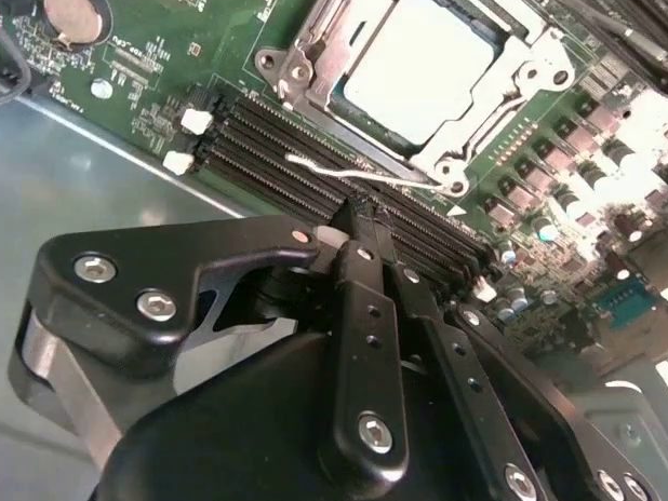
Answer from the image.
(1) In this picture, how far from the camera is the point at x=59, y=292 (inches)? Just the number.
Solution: 2.5
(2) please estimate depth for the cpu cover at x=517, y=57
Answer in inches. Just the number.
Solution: 5.9
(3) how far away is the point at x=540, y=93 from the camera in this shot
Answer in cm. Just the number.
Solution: 16.1
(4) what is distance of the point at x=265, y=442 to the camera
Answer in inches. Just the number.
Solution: 2.4
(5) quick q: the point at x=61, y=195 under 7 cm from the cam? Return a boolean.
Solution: False
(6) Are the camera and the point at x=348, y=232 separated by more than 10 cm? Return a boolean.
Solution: True
